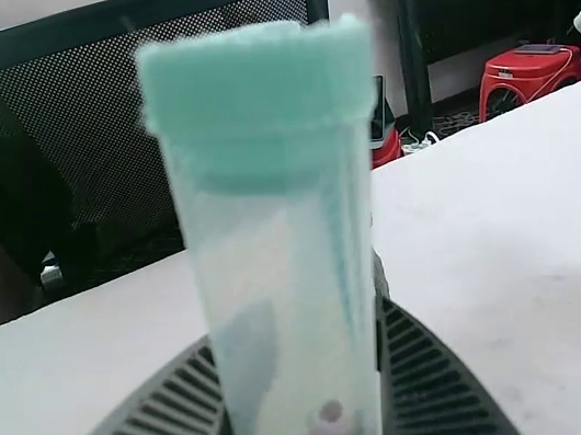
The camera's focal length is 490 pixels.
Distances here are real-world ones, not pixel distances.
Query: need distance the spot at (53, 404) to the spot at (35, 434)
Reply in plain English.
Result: roughly 23 mm
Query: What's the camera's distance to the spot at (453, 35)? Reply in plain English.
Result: Around 2173 mm.
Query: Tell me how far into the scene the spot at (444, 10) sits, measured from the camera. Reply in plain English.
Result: The depth is 2118 mm.
